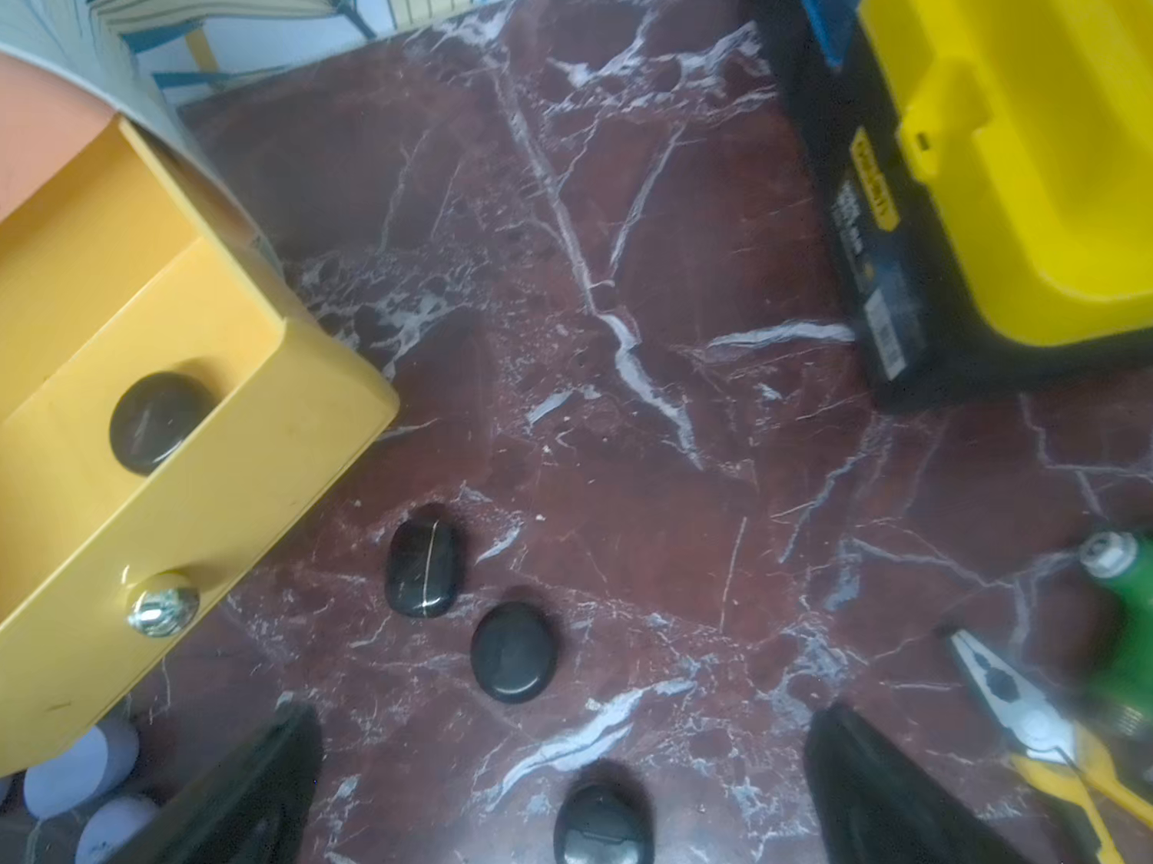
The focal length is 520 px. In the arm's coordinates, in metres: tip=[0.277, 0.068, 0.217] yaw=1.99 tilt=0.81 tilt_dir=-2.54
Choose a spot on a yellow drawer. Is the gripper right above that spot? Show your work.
Yellow drawer: pixel (0, 535)
Where the gripper would land: (631, 662)
Gap right in the picture ≈ -0.314 m
Gap up in the picture ≈ 0.057 m
Picture right, in the arm's axes = (cos(yaw), sin(yaw)) = (cos(1.99), sin(1.99)) = (-0.407, 0.913)
Picture up, in the arm's axes = (-sin(yaw), cos(yaw)) = (-0.913, -0.407)
Move = gap right · picture right + gap up · picture up = -0.314 · (-0.407, 0.913) + 0.057 · (-0.913, -0.407) = (0.076, -0.310) m
New position = tip + move = (0.277, 0.068) + (0.076, -0.310) = (0.353, -0.242) m
Distance to move = √(0.076² + (-0.310)²) = 0.319 m
Lined up (within 0.02 m)? 0.319 ≥ 0.02, so no
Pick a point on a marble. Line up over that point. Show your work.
Marble: pixel (528, 193)
Where the gripper would land: (631, 662)
Gap right in the picture ≈ -0.062 m
Gap up in the picture ≈ 0.297 m
Picture right, in the arm's axes = (cos(yaw), sin(yaw)) = (cos(1.99), sin(1.99)) = (-0.407, 0.913)
Picture up, in the arm's axes = (-sin(yaw), cos(yaw)) = (-0.913, -0.407)
Move = gap right · picture right + gap up · picture up = -0.062 · (-0.407, 0.913) + 0.297 · (-0.913, -0.407) = (-0.246, -0.177) m
New position = tip + move = (0.277, 0.068) + (-0.246, -0.177) = (0.031, -0.109) m
Distance to move = √((-0.246)² + (-0.177)²) = 0.303 m
Lined up before moving (within 0.02 m)? 0.303 ≥ 0.02, so no
